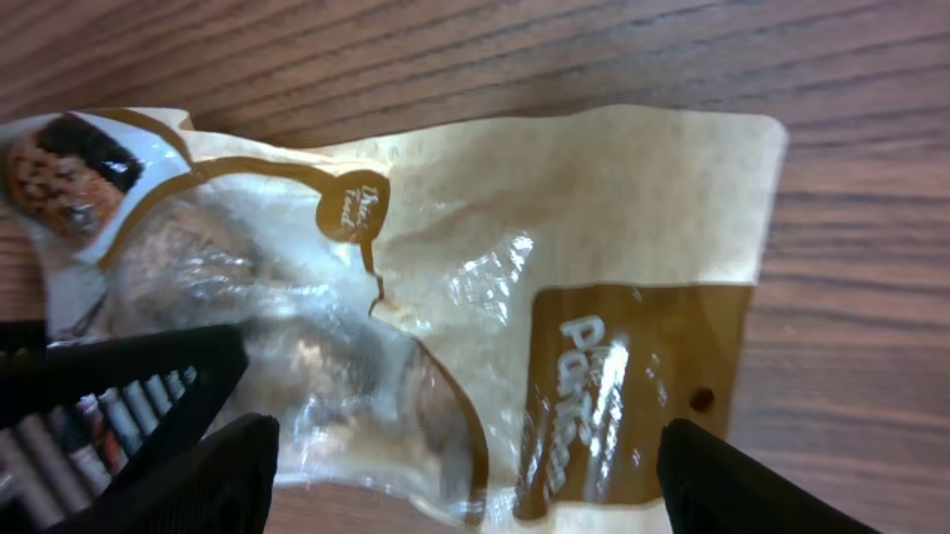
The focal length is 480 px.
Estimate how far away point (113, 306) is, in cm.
14.8
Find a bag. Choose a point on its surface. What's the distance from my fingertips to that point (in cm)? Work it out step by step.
Where the fingertips would meet: at (469, 441), depth ≈ 9.5 cm
Bag: at (480, 276), depth ≈ 14.3 cm
Ahead = object depth - fingertip depth = 14.3 - 9.5 = 4.8 cm
Right of the fingertips ≈ 0.3 cm
Down from the fingertips ≈ -3.1 cm
Total distance = sqrt(ahead^2 + right^2 + down^2) = sqrt(4.8^2 + 0.3^2 + (-3.1)^2) = 5.7 cm
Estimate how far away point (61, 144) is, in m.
0.141
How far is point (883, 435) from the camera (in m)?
0.131
